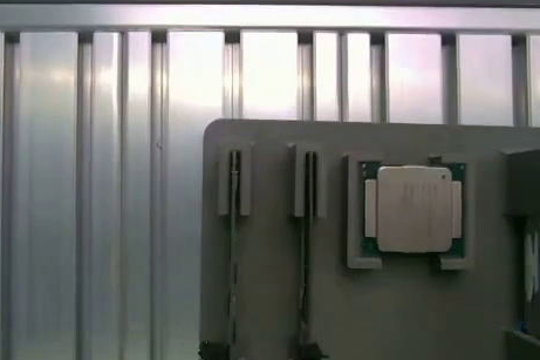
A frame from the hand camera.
At which pixel can you see a grey holder, and how far away, in cm? If something is missing from the image, reply "missing". -> (392,332), 23.9 cm
gripper aperture needed for the square silver processor chip, in cm? Number only. If something is missing from the image, reply "missing". -> 3.7
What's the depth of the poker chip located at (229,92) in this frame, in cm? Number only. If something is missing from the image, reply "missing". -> missing
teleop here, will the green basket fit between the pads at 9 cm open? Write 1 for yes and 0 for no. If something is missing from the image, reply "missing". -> missing
